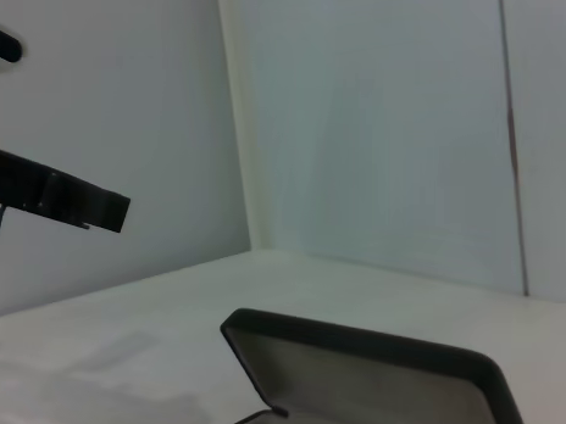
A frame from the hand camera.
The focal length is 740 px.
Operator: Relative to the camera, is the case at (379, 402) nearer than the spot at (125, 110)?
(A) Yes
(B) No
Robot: A
